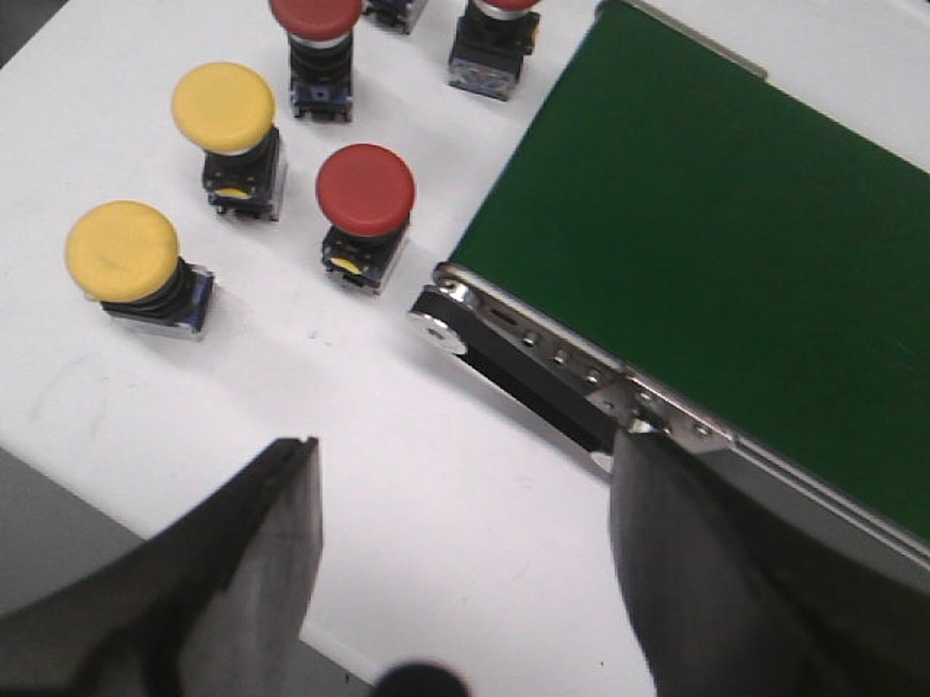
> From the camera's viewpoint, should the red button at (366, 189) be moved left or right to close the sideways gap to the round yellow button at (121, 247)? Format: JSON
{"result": "left"}
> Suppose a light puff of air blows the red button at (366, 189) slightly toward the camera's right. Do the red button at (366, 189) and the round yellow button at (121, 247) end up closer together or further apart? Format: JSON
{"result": "further apart"}
